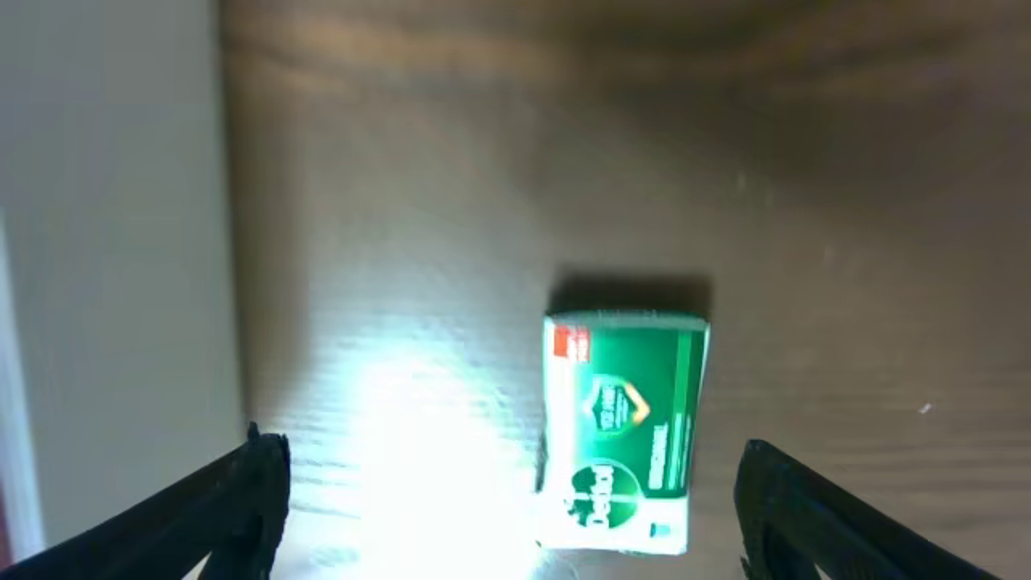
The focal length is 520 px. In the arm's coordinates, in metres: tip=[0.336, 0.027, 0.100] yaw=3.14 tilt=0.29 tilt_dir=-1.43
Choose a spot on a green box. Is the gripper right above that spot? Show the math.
Green box: pixel (624, 356)
Going straight down, the gripper lands at: (524, 337)
Offset right in the image ~ 0.034 m
Offset up in the image ~ 0.001 m
Image right, in the arm's axes = (cos(yaw), sin(yaw)) = (cos(3.14), sin(3.14)) = (-1.000, 0.002)
Image up, in the arm's axes = (-sin(yaw), cos(yaw)) = (-0.002, -1.000)
Move = offset right * image right + offset up * image up = 0.034 * (-1.000, 0.002) + 0.001 * (-0.002, -1.000) = (-0.034, -0.001) m
Goal = tip + move = (0.336, 0.027) + (-0.034, -0.001) = (0.302, 0.026) m
Distance to move = sqrt((-0.034)**2 + (-0.001)**2) = 0.034 m
Lined up (within 0.02 m)? 0.034 >= 0.02, so no
